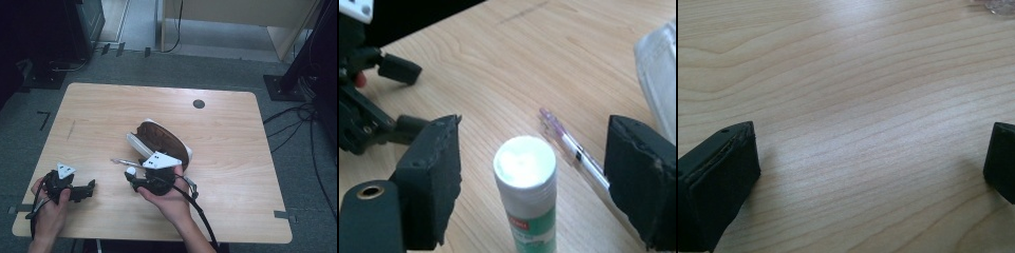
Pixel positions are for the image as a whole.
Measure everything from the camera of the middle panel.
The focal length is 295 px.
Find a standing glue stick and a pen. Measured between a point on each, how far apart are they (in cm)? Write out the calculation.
Standing glue stick: at (527, 194), depth: about 11.4 cm
Pen: at (575, 152), depth: about 22.4 cm
Difference across the image: about 4.4 cm
Depth difference = 22.4 - 11.4 = 11.0 cm
Distance = sqrt(difference across the image^2 + depth difference^2) = sqrt(4.4^2 + 11.0^2) = 11.8 cm
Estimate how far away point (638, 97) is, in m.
0.27
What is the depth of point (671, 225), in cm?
7.4
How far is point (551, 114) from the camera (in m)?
0.25
